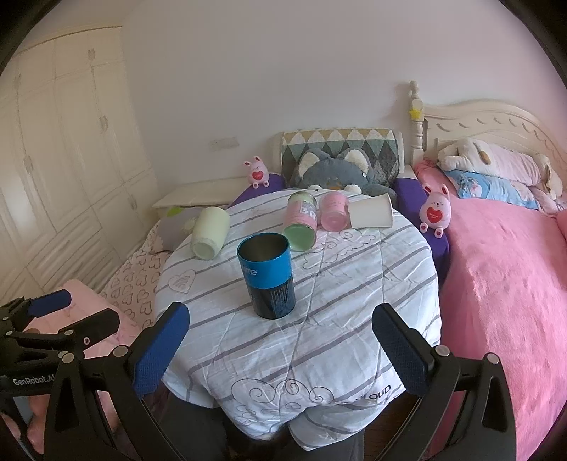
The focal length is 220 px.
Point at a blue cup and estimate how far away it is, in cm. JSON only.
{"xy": [268, 275], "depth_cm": 25.8}
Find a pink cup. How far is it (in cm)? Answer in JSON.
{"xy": [333, 210], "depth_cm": 42.9}
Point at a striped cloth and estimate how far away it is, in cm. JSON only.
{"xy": [354, 301], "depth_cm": 30.0}
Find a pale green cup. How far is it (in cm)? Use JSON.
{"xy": [209, 232], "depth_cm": 43.3}
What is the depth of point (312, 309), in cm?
30.7
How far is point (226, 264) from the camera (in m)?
0.424
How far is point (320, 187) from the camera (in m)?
1.045
